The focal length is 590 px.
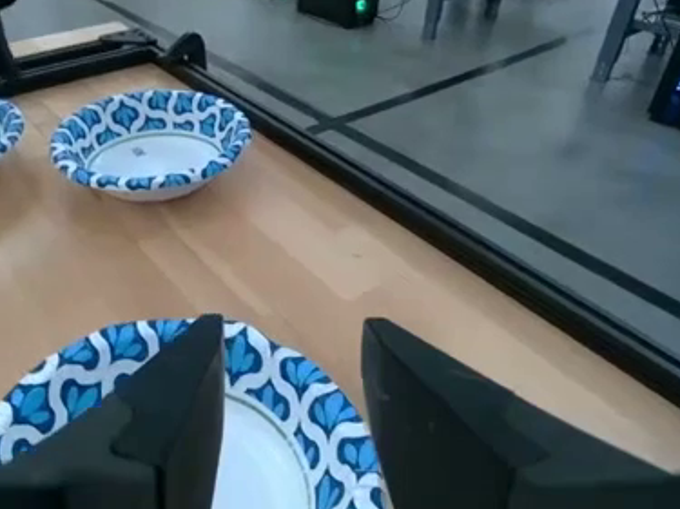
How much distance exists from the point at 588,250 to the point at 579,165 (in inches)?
20.98

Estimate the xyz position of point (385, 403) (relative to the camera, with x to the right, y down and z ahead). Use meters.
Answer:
(0.007, 0.023, 0.096)

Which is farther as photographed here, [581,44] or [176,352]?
[581,44]

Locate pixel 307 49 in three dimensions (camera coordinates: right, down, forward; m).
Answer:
(-0.180, -1.094, 3.113)

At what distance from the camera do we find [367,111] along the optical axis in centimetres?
258.2

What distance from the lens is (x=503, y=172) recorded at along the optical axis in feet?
7.46

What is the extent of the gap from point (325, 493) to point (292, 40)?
3.20 metres

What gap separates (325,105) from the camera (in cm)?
260.3

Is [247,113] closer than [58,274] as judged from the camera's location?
No

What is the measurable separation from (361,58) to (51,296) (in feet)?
9.34

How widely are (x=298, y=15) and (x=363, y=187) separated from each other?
331.7 centimetres

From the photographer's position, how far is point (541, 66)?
3.08 meters

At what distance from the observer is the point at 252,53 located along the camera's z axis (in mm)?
3032

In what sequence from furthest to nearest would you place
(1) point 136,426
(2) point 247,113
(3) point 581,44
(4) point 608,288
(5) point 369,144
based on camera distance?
(3) point 581,44 > (5) point 369,144 > (4) point 608,288 > (2) point 247,113 > (1) point 136,426

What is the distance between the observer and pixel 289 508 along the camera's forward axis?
0.29m

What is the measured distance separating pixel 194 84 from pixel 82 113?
7.08 inches

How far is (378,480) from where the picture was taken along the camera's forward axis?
10.17 inches

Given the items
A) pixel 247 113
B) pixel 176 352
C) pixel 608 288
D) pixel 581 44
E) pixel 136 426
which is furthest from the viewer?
pixel 581 44

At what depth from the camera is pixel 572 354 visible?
0.41m

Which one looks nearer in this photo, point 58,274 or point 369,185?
point 58,274

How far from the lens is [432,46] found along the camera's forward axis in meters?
3.23

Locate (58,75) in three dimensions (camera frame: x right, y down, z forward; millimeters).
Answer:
(-349, -225, 680)

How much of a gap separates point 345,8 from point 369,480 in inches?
132.35
